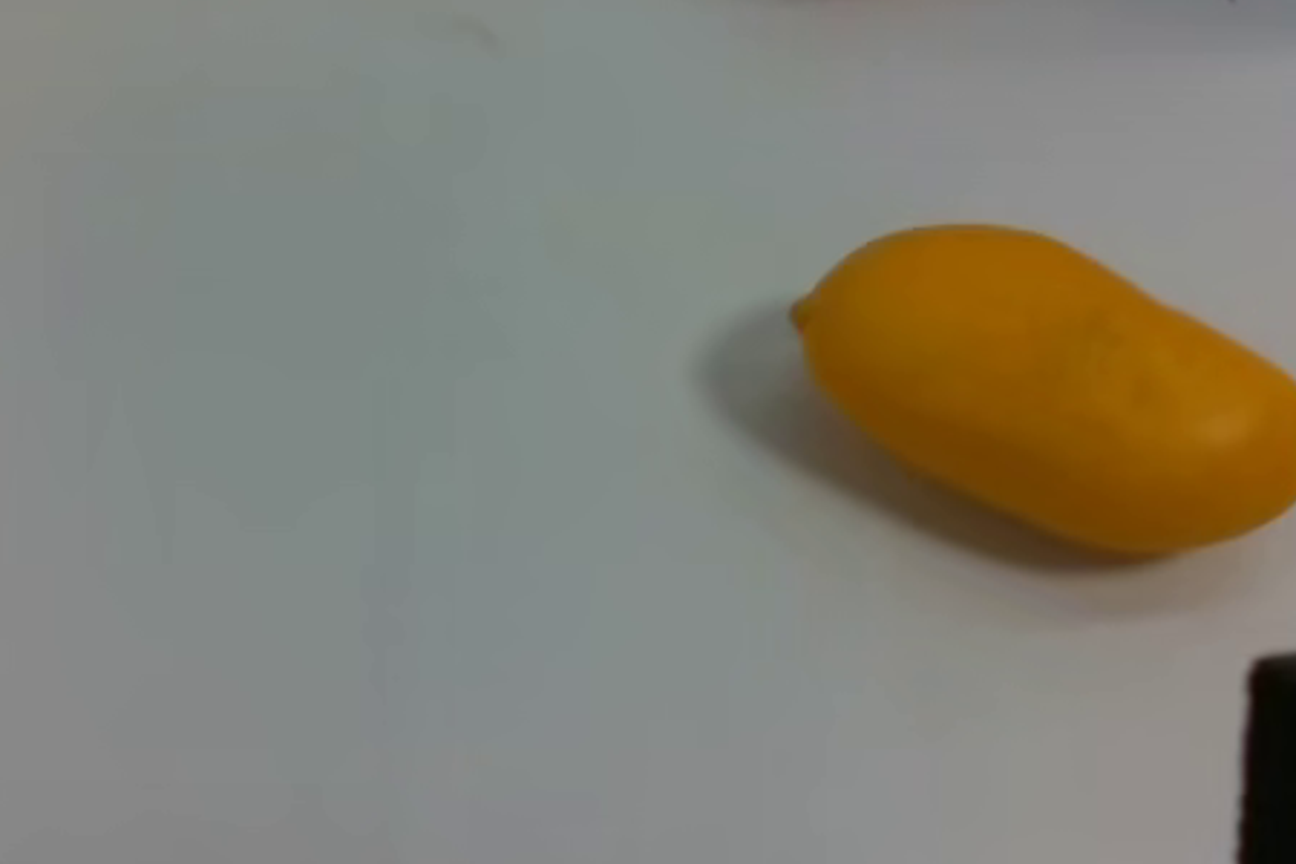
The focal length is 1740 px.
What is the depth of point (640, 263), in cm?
47.8
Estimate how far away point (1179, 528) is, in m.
0.373
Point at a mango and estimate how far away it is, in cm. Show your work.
Pixel: (1015, 370)
Edge pixels: (837, 268), (1271, 518)
Span in the image = √((1271 − 837)² + (518 − 268)²) = 501 px
Physical span ≈ 10.7 cm
Distance = focal length × physical span / span in the image = 1740 × 10.7 / 501 = 37.2 cm
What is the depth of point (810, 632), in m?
0.399
